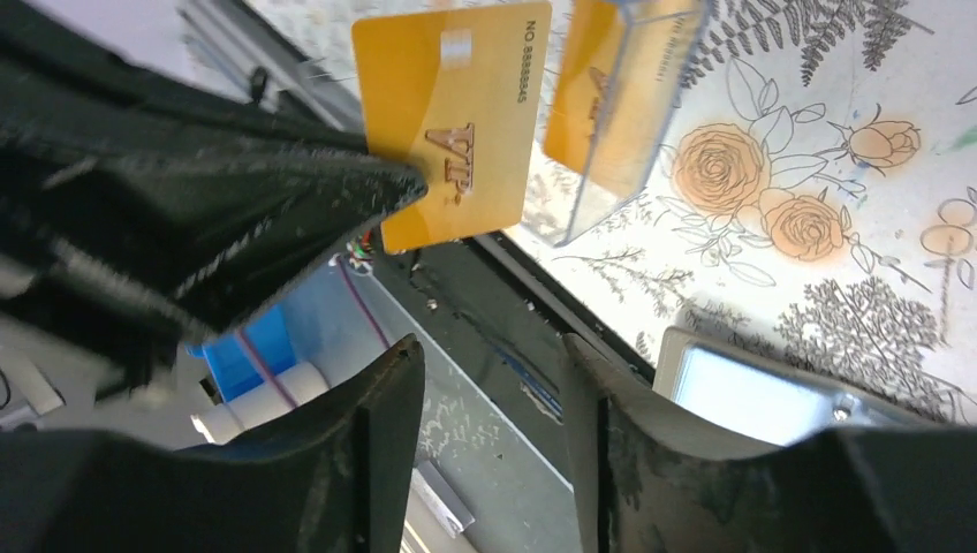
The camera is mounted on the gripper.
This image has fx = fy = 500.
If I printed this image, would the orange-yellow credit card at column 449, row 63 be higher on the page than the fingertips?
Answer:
yes
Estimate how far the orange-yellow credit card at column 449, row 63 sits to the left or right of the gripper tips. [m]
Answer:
0.011 m to the left
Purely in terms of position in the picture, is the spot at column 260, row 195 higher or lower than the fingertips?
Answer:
higher
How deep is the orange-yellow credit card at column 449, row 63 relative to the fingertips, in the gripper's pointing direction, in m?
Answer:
0.048 m
